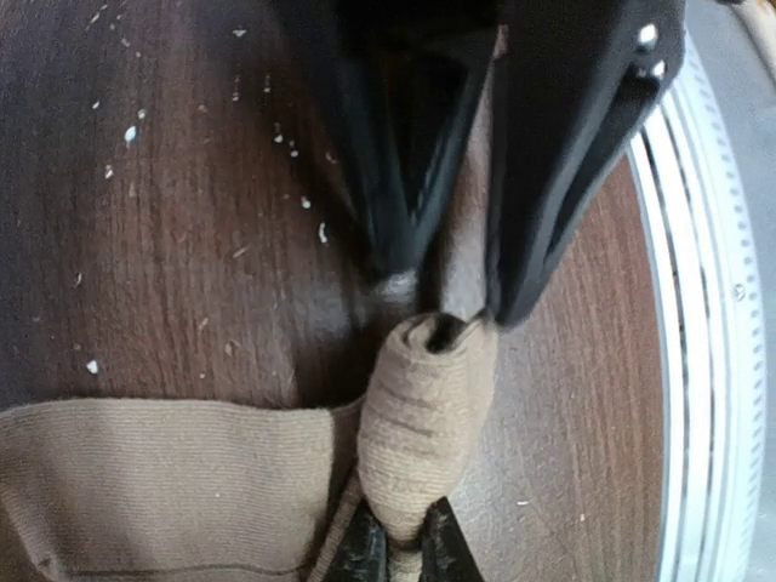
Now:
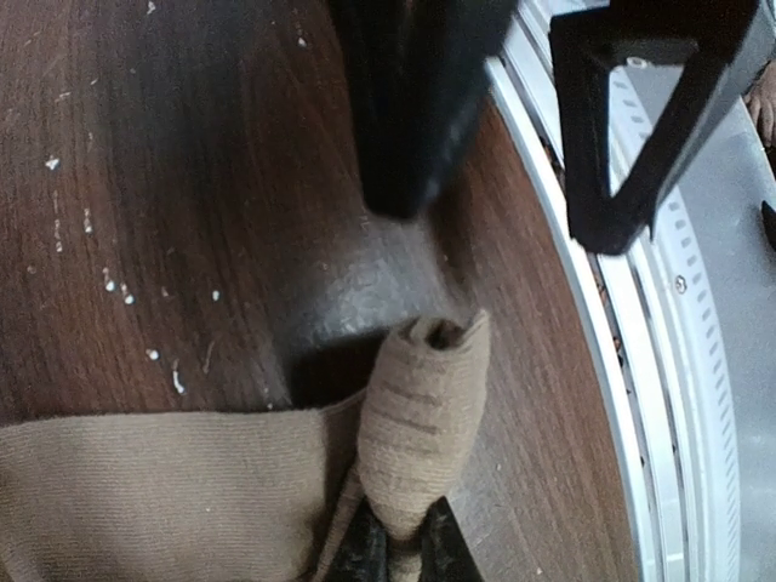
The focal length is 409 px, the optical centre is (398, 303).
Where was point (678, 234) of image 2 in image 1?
[742, 253]
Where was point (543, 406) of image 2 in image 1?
[616, 360]
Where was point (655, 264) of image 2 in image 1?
[720, 270]
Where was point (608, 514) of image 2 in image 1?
[648, 487]
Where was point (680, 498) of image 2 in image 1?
[707, 500]
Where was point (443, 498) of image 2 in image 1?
on the gripper
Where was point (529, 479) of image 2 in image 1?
[594, 424]
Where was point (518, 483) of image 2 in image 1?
[585, 424]
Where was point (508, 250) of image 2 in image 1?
[607, 216]
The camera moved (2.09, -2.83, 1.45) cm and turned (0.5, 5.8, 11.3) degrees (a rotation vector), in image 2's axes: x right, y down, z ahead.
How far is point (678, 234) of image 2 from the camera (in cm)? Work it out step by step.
Match in image 1: (742, 253)
Lens distortion: too large to triangulate
Depth ≈ 19.2 cm
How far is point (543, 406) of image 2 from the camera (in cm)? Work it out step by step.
Match in image 1: (616, 360)
Lens distortion: too large to triangulate
Depth ≈ 13.3 cm
